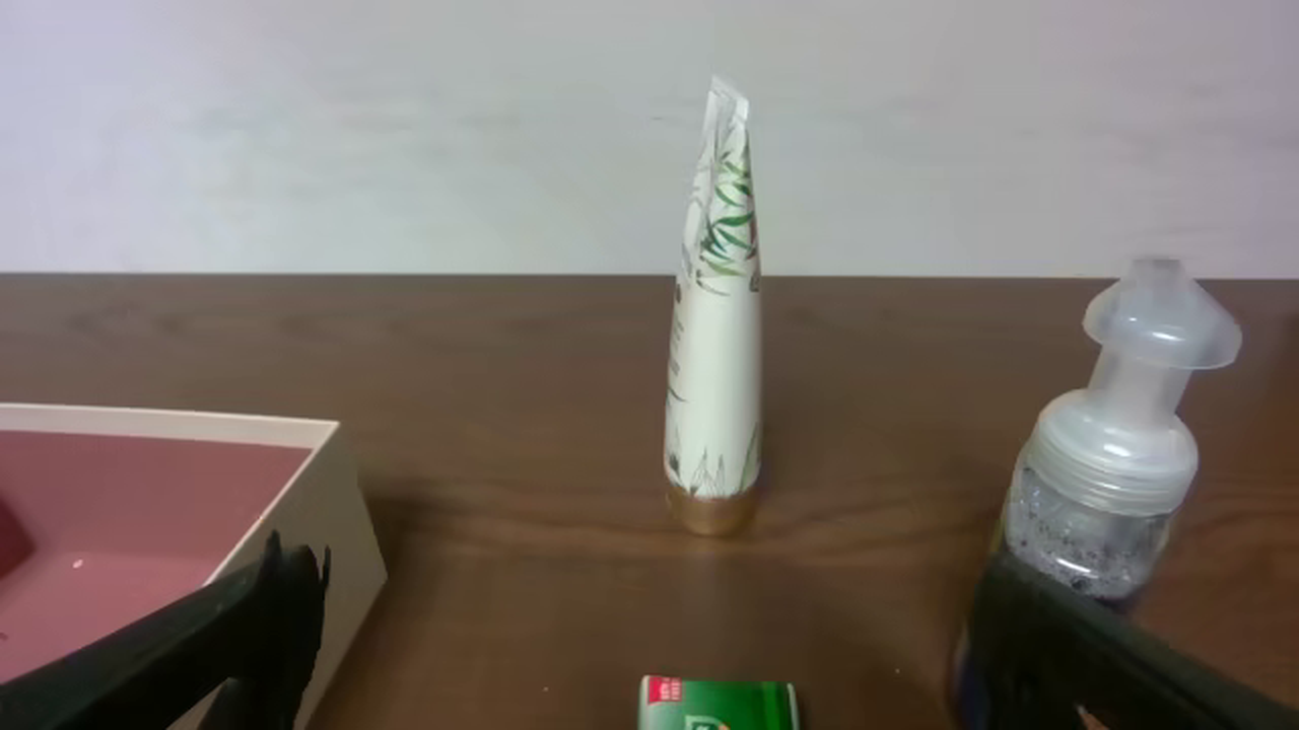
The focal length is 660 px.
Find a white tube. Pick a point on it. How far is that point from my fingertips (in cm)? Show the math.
Where the fingertips would meet: at (642, 603), depth ≈ 9.5 cm
White tube: at (715, 327), depth ≈ 27.5 cm
Ahead = object depth - fingertip depth = 27.5 - 9.5 = 18.0 cm
Right of the fingertips ≈ 3.0 cm
Down from the fingertips ≈ -4.9 cm
Straight-line distance = √(ahead² + right² + down²) = √(18.0² + 3.0² + (-4.9)²) = 18.9 cm
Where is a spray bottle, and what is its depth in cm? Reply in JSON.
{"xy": [1107, 477], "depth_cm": 18.8}
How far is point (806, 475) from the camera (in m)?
0.367
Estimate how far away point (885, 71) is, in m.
0.507
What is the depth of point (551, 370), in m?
0.470
